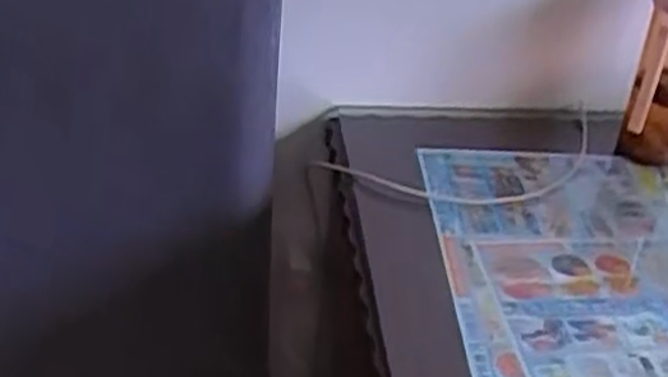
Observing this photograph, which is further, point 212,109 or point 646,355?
point 212,109

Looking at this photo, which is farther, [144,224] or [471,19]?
[144,224]

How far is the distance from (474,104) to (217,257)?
0.382 metres

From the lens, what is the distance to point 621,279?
0.891 meters

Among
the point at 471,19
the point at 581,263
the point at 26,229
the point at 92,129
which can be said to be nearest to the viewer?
the point at 581,263

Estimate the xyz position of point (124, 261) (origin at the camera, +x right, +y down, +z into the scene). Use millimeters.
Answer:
(-272, 94, 1199)

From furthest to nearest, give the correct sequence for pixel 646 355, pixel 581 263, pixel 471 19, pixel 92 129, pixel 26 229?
1. pixel 26 229
2. pixel 92 129
3. pixel 471 19
4. pixel 581 263
5. pixel 646 355

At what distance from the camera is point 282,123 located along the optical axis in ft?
4.269

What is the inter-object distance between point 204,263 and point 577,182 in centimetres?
44.9

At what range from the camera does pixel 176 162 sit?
107.5 cm

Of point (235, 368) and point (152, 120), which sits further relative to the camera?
point (235, 368)

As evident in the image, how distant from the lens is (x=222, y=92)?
0.960m

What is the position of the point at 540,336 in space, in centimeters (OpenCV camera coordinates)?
(17.5, 12.6, 80.0)

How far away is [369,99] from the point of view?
3.845 feet

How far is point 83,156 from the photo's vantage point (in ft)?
3.697

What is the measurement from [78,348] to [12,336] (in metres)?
0.097

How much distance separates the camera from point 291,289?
116.2cm

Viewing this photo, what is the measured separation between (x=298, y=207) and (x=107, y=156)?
0.238 m

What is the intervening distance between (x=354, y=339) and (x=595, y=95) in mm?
413

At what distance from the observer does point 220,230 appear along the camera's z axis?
3.605 feet

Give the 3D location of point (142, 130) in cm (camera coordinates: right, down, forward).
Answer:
(-22.1, -6.6, 106.4)

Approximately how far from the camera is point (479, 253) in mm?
903

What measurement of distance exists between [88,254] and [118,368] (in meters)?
0.163
